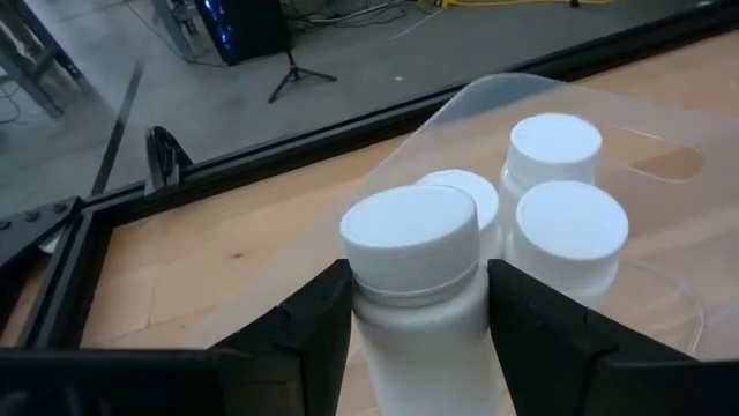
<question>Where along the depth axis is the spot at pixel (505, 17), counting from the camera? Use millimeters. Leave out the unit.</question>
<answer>2264</answer>
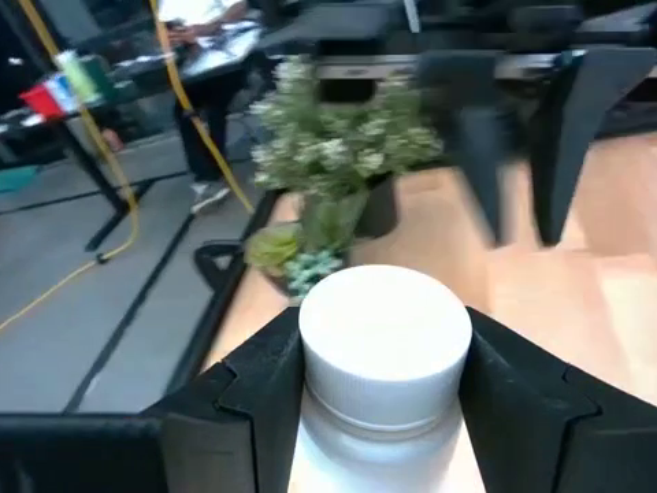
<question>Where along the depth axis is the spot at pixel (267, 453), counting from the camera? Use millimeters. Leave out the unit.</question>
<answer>71</answer>
